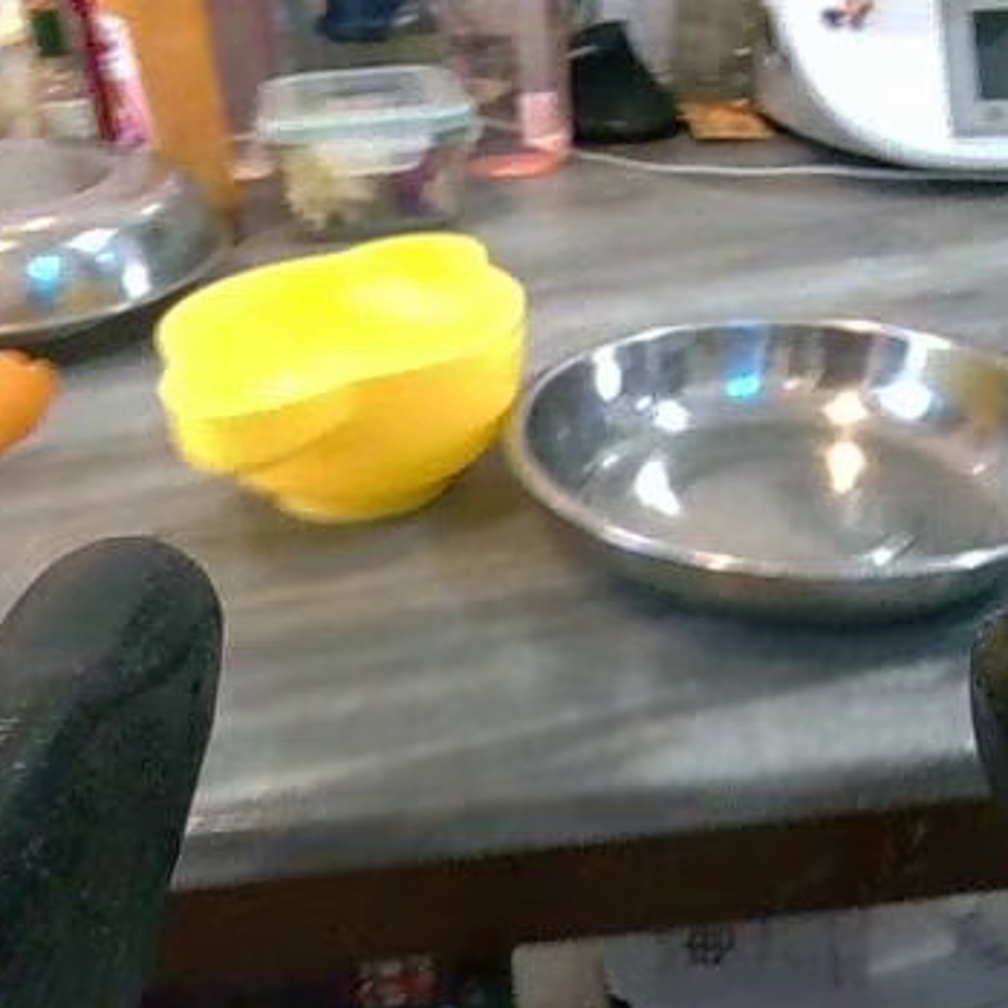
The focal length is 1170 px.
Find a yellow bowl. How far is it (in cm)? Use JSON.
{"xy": [350, 374], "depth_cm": 30.1}
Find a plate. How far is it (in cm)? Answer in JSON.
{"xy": [818, 466], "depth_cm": 35.3}
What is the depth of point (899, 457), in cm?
35.2
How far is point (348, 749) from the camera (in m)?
0.27
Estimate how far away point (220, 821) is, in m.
0.25
